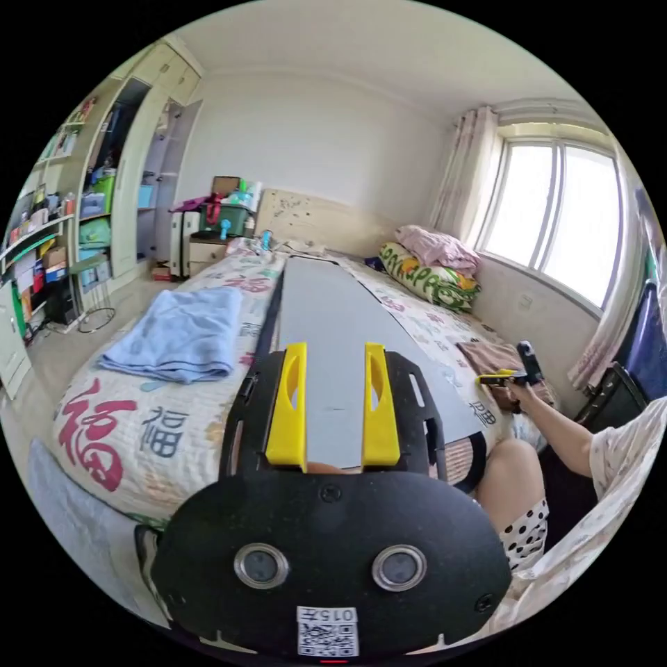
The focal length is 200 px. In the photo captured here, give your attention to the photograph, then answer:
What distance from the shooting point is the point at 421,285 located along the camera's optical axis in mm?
1341

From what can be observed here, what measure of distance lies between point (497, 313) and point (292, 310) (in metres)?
1.556

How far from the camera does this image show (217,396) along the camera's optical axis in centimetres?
28.2

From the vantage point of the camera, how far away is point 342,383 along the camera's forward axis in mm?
394

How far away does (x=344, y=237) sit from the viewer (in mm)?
2036

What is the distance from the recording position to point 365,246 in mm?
2129

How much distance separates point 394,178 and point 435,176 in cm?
57.6

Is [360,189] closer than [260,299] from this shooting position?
No

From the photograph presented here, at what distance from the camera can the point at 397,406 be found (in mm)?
78

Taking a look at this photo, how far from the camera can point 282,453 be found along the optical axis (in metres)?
0.061

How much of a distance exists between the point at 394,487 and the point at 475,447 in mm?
442

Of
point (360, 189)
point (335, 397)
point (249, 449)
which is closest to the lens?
point (249, 449)

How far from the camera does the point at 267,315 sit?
55.1 centimetres

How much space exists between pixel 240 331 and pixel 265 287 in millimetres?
350

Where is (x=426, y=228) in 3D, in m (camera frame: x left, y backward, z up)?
(-0.895, -1.631, 1.103)

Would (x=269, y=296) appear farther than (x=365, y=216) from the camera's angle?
No

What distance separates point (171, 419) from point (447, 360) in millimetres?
763

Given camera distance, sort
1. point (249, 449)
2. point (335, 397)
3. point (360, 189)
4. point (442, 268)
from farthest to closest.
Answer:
point (360, 189) → point (442, 268) → point (335, 397) → point (249, 449)

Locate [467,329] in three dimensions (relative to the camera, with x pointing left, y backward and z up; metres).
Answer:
(-0.831, -1.081, 0.070)

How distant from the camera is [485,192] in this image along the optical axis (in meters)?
1.236

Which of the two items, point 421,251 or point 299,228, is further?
point 299,228

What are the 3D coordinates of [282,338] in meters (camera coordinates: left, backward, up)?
(0.132, -0.468, 0.005)

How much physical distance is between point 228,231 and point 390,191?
1.847 m
